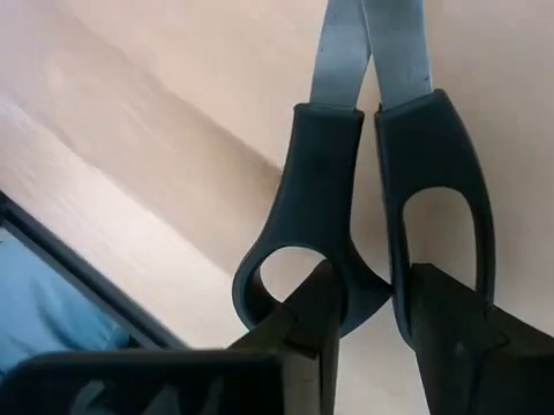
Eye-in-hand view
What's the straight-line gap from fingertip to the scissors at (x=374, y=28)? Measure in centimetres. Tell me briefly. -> 6.4 cm, roughly.
